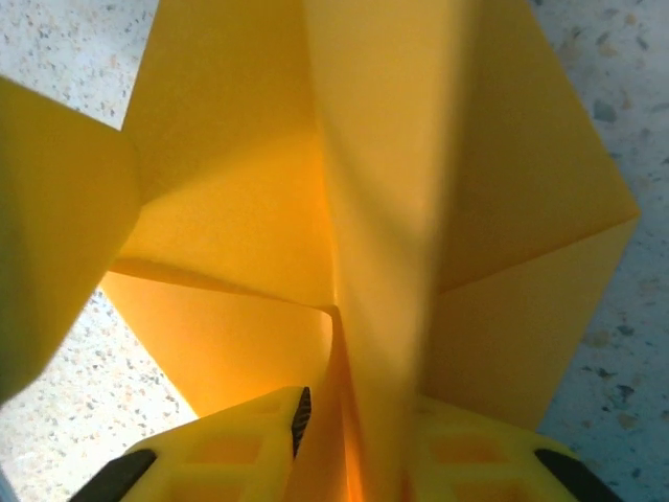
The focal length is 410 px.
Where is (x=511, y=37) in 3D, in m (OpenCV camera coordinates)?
(0.030, -0.037, 0.070)

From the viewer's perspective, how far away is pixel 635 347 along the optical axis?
6.7cm

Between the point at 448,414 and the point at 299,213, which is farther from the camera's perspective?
the point at 299,213

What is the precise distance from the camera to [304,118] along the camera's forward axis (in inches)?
3.62

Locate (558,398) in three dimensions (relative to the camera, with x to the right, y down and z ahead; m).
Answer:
(0.041, 0.026, 0.074)

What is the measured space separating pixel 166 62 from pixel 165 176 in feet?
0.084

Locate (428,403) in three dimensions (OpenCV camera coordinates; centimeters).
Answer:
(1.8, 2.9, 7.9)

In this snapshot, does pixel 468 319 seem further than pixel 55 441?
No

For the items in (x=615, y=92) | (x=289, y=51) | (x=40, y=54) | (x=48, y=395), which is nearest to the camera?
(x=615, y=92)

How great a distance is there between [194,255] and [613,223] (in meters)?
0.086

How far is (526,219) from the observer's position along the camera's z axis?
72mm

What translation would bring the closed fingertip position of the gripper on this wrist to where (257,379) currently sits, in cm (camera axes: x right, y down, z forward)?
(-2.2, -0.2, 1.6)

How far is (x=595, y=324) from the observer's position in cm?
7.0

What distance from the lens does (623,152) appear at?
6.6cm

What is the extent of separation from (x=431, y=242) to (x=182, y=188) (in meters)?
0.059

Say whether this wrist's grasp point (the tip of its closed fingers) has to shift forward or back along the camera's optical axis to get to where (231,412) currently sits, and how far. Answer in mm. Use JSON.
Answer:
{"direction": "back", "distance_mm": 17}

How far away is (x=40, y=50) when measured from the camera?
0.543ft

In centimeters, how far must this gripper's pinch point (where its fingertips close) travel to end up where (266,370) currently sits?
2.5

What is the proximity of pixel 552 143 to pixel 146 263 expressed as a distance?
3.64 inches

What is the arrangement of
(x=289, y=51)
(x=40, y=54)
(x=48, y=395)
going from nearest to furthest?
(x=289, y=51) < (x=40, y=54) < (x=48, y=395)

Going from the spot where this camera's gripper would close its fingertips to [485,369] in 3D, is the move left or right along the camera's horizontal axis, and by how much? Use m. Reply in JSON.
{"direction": "right", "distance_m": 0.027}

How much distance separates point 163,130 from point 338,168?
42 mm

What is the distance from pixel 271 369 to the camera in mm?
107

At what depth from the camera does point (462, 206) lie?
7.6 centimetres

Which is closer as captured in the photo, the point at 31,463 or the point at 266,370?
the point at 266,370

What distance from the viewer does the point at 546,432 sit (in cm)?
7.6

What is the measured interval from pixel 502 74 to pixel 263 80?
0.164 ft
